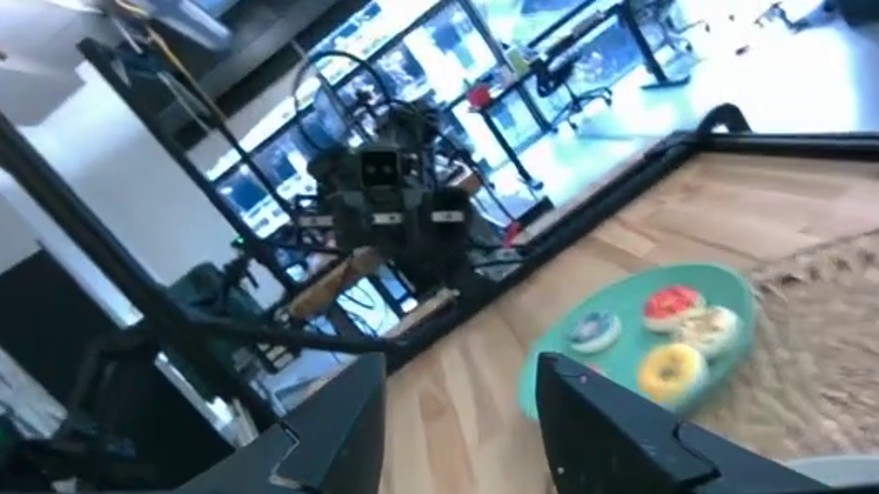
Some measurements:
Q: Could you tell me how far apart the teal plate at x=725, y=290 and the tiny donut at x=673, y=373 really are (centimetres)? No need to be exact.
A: approx. 10 cm
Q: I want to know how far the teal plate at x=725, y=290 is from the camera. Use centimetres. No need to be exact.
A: approx. 43 cm
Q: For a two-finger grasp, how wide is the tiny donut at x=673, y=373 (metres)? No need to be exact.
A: approx. 0.05 m
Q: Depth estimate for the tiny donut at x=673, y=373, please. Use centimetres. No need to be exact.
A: approx. 38 cm
